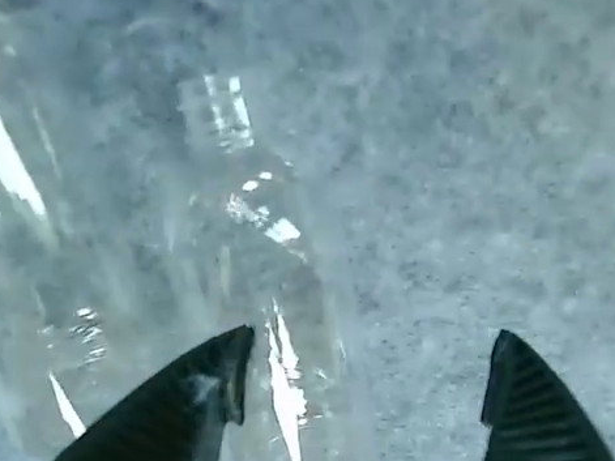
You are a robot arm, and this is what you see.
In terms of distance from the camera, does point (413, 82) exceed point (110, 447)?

Yes

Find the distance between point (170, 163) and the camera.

It's about 14.4 cm away.

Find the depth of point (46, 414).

The depth is 17.9 cm.

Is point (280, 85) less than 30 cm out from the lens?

Yes

